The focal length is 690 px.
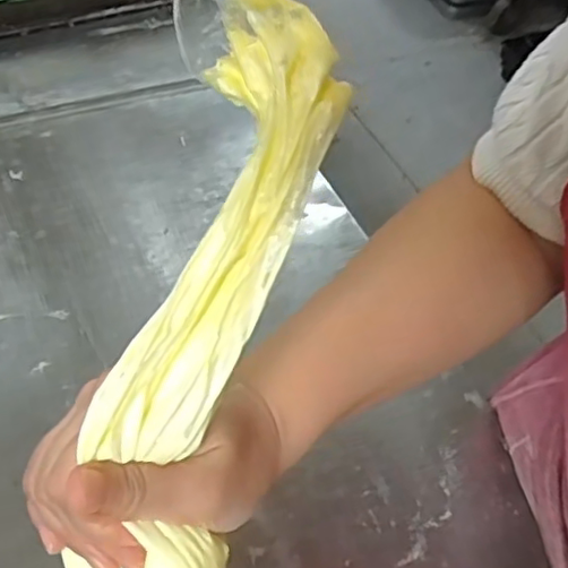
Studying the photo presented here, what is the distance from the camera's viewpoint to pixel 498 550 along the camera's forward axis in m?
0.479

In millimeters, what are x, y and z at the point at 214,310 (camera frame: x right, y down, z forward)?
(-24, 9, 229)

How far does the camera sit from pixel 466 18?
2454 mm

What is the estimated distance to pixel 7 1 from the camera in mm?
713

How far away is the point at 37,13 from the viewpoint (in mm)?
741

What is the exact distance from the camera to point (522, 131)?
0.331 metres

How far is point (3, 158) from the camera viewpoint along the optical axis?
0.637 m

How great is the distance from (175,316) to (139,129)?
0.512m

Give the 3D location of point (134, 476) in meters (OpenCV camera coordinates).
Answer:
(-0.051, 0.066, 0.229)

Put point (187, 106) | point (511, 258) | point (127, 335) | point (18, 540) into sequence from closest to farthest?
point (511, 258), point (18, 540), point (127, 335), point (187, 106)

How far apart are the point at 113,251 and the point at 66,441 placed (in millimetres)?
361

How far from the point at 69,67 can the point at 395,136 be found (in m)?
1.418

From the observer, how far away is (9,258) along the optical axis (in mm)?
561

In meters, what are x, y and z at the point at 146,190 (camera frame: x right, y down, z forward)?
(-0.130, -0.088, 0.637)

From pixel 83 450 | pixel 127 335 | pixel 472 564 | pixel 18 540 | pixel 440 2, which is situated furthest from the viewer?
pixel 440 2

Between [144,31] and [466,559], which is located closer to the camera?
[466,559]

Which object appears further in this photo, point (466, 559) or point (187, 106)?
point (187, 106)

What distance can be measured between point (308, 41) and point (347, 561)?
348mm

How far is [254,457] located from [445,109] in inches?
78.54

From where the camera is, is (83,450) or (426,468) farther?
(426,468)

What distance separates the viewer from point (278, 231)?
0.760 feet

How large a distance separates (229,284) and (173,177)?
1.469 feet

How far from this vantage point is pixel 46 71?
2.356ft
